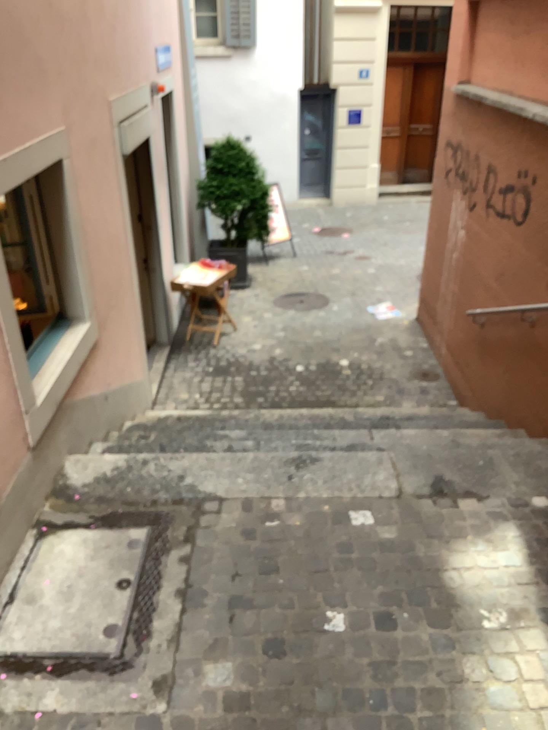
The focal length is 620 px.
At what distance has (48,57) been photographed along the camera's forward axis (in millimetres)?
3064

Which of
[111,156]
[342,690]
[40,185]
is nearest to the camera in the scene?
[342,690]

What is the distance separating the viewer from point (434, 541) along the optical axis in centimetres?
271

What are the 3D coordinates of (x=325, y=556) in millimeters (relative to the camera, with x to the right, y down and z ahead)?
(225, 853, 2637)

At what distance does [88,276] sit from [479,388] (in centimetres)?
295

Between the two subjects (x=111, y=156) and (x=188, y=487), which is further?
(x=111, y=156)

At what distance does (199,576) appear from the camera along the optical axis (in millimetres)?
2541

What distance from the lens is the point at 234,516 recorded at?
2887 millimetres

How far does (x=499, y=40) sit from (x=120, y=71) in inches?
109

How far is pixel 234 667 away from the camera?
2152mm

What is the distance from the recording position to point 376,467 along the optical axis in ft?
10.6

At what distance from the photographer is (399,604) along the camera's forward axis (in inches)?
94.2

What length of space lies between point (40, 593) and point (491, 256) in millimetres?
3606

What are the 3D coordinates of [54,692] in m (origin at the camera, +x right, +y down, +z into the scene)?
(-0.73, 1.13, 2.07)

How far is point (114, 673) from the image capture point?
2.14 m

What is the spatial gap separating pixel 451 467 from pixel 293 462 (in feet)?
2.71

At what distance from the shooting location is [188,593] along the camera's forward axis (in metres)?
2.46

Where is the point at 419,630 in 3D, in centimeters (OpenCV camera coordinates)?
(54, 101, 228)

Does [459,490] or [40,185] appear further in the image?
[40,185]

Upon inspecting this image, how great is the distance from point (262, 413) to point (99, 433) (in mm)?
1306

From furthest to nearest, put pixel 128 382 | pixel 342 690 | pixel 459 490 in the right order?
pixel 128 382, pixel 459 490, pixel 342 690

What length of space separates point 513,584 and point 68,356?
8.05 feet
